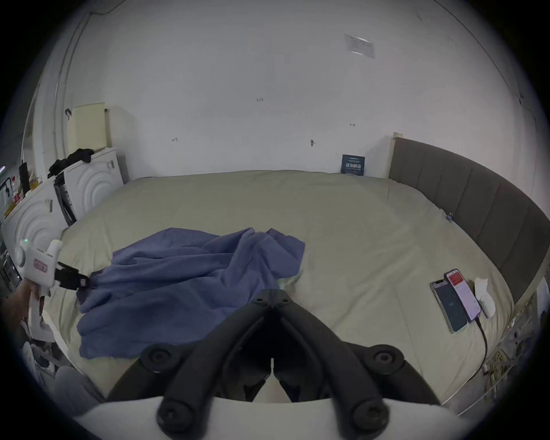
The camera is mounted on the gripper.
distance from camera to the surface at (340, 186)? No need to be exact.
72 cm
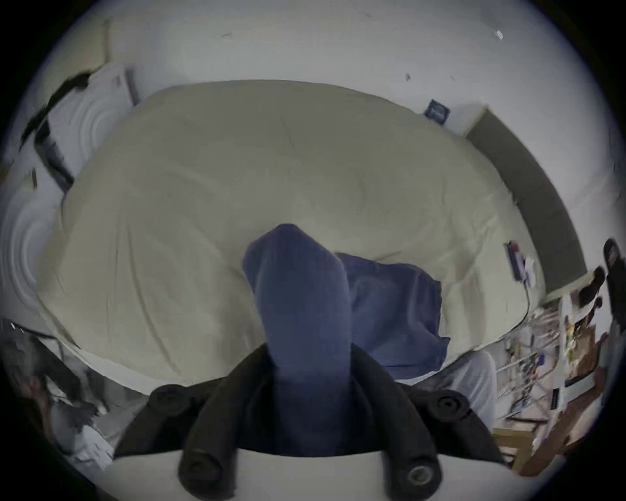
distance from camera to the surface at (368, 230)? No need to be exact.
30 cm
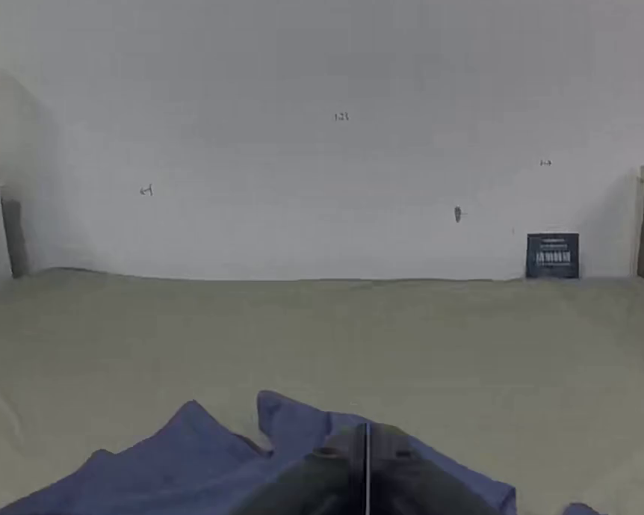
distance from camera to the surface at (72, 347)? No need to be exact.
76 cm
